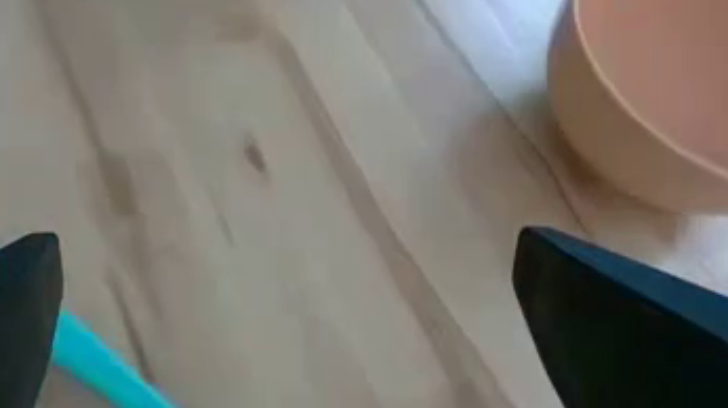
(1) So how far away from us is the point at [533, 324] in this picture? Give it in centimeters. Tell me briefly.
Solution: Around 11 centimeters.
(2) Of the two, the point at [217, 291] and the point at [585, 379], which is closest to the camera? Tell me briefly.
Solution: The point at [585, 379] is the nearer one.
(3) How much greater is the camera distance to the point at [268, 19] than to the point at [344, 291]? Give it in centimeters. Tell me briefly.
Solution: Estimated 6 centimeters.
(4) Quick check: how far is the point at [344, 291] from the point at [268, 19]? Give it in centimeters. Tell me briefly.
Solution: approx 16 centimeters
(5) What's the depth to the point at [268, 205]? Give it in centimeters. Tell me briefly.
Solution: It's about 32 centimeters away.
